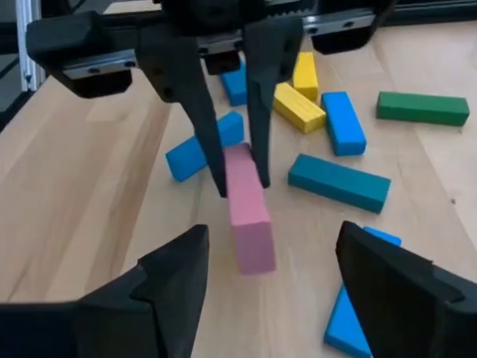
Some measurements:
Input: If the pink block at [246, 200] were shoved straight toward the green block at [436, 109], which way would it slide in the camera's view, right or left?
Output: right
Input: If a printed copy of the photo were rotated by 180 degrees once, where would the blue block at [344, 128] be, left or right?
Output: left
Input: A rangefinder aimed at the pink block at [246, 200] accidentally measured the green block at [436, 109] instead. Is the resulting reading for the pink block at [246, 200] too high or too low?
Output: too high
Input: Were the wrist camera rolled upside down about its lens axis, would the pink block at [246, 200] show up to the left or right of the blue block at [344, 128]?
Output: right
